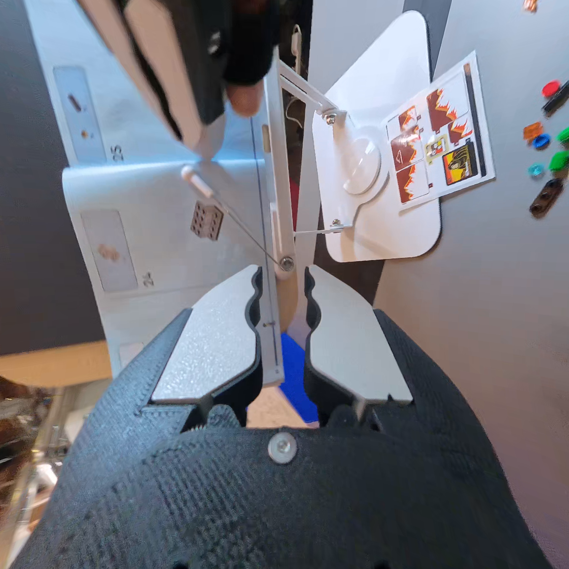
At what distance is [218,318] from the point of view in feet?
0.29

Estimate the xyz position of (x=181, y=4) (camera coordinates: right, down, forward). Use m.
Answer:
(-0.029, -0.080, 0.068)

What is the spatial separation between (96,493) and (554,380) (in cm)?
28.0

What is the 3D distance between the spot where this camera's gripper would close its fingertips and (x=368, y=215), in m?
0.20

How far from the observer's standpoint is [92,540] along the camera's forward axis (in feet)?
0.13

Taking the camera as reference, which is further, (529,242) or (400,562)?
(529,242)

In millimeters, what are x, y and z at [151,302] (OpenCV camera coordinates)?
(-94, 13, 170)

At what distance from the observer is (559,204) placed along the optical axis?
16.5 centimetres

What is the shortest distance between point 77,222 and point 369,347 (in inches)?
7.05

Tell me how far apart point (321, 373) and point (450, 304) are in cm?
22.8

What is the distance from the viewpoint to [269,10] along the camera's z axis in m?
0.10

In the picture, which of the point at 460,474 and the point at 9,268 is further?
the point at 9,268

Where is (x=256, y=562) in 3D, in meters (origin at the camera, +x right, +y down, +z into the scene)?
(-0.004, 0.043, 0.037)

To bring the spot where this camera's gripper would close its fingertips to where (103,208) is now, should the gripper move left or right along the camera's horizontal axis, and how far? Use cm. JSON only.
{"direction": "left", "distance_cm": 11.2}

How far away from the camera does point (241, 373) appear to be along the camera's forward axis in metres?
0.07

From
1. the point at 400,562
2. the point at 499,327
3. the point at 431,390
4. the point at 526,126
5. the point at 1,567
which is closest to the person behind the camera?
the point at 400,562

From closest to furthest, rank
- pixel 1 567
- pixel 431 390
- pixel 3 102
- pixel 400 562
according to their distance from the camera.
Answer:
pixel 400 562
pixel 431 390
pixel 3 102
pixel 1 567

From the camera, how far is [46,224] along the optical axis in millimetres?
155

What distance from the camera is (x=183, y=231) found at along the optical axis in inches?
6.42

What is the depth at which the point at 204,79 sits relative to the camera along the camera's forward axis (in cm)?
8.8

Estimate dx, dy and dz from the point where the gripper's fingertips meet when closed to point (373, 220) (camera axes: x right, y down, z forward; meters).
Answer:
(0.110, -0.070, 0.148)

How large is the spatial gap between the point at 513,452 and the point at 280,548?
292mm

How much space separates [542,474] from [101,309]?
0.37 meters

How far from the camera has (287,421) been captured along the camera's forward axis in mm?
428

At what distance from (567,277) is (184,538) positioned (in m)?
0.26

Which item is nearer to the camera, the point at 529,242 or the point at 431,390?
the point at 431,390

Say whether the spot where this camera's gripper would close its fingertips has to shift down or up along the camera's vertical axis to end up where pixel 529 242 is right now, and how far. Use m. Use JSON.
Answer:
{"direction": "up", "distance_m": 0.023}
